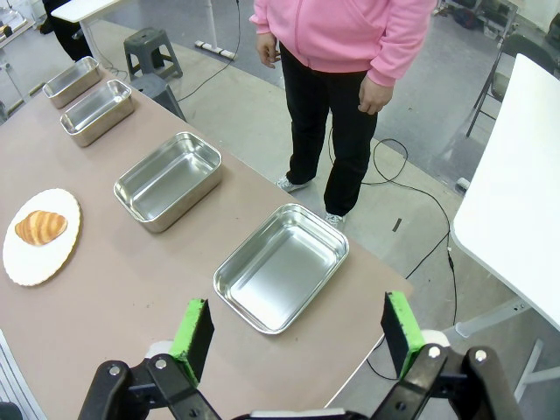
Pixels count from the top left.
### What's the range from the camera to point (393, 58)?
[1] 100.8 cm
[2] 66.9 cm
[3] 151.9 cm
2

### Which one is farther, camera-wise: point (484, 118) or point (218, 31)?
[1] point (484, 118)
[2] point (218, 31)
2

### What distance is point (521, 130) from the camera at?
[1] 19.2 cm
[2] 128.1 cm
[3] 68.1 cm
[4] 36.2 cm
3

### I'm wondering how far point (393, 58) is from point (521, 130).
[1] 43.1 cm
[2] 86.0 cm
1

### What depth does the camera see point (349, 353) at?
[1] 26.8 cm
[2] 17.1 cm
[3] 41.8 cm
3

### When you look at this picture and think about how far things are from the camera, which would you say is nearer, point (242, 146) or point (506, 121)?
[1] point (242, 146)
[2] point (506, 121)
2

